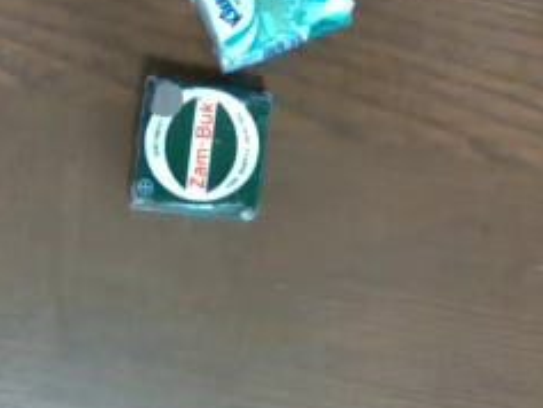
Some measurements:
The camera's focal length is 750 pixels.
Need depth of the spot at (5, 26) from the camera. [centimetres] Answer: 37.7 centimetres
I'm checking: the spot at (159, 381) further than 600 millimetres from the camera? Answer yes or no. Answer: no
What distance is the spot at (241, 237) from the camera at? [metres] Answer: 0.386 metres
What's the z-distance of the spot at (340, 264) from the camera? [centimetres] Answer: 39.5 centimetres
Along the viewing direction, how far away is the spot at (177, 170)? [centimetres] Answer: 36.0 centimetres
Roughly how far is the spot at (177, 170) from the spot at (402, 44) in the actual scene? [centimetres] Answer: 14.7 centimetres
